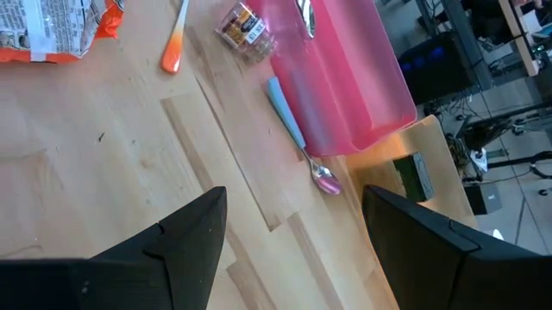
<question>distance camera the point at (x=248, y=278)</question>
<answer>25.2 cm.</answer>
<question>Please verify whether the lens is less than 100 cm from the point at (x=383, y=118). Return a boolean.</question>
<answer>True</answer>
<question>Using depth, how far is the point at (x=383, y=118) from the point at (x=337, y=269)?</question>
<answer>23.8 cm.</answer>
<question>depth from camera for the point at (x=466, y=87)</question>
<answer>228.0 cm.</answer>
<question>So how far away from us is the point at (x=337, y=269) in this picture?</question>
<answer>32.5 cm.</answer>
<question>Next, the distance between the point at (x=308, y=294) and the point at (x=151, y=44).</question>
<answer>28.6 cm.</answer>
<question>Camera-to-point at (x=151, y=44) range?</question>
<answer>24.7 cm.</answer>
